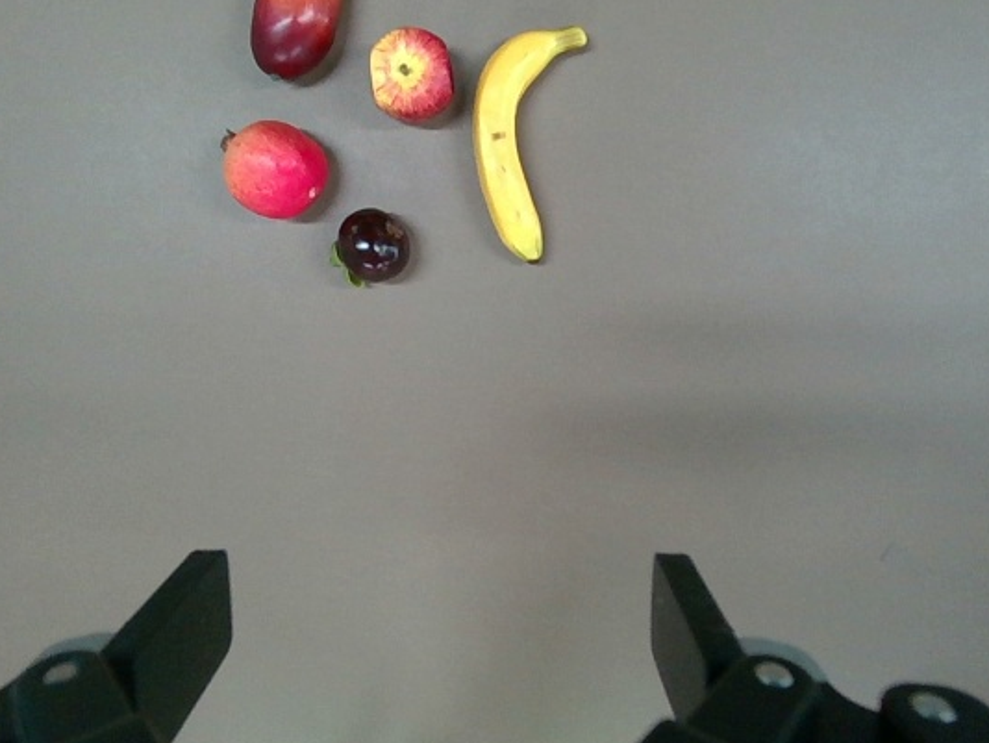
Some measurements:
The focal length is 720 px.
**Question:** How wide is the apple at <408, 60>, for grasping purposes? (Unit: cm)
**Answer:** 5.9 cm.

